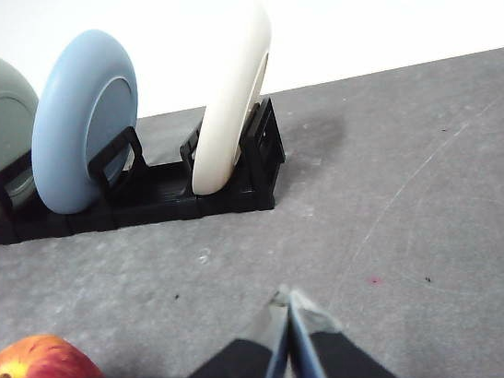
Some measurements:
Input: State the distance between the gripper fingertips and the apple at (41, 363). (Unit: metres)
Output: 0.160
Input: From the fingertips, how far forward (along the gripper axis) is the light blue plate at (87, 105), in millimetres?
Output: 284
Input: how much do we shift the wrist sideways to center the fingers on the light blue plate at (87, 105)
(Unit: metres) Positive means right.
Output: -0.187
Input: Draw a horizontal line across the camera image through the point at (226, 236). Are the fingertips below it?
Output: yes
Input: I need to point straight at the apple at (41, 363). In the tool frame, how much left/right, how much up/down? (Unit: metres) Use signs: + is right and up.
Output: -0.128, -0.075
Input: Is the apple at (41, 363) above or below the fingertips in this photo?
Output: below
